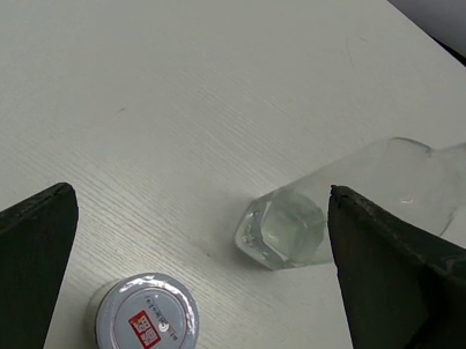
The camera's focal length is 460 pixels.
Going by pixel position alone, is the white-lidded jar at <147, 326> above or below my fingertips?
The white-lidded jar at <147, 326> appears below the fingertips in the frame.
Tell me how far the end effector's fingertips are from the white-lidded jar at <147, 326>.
The white-lidded jar at <147, 326> sits 15.3 cm from the gripper's fingertips.
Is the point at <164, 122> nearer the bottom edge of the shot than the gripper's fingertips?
No.
